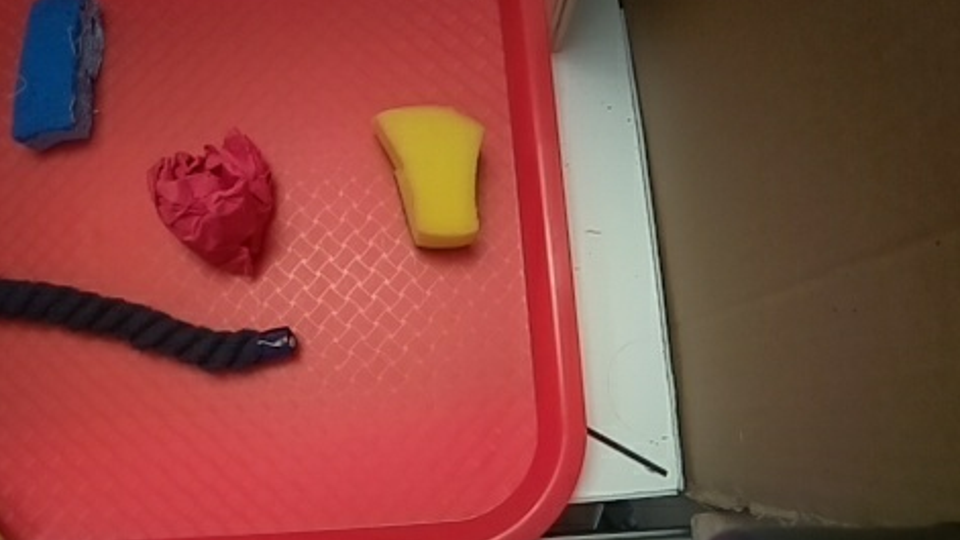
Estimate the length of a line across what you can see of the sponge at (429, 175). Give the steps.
Actual span ≈ 6.3 cm
Edges: (429, 106), (429, 247)
Span in pixels = 247 - 106 = 141 px
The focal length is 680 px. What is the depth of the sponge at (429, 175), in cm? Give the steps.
Distance = focal length × actual span / span in pixels = 680 × 6.3 / 141 = 30.4 cm
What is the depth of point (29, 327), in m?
0.307
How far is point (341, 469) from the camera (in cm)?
30.0
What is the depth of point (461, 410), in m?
0.302
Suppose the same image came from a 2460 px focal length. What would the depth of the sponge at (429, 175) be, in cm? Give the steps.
Distance = focal length × actual span / span in pixels = 2460 × 6.3 / 141 = 109.9 cm
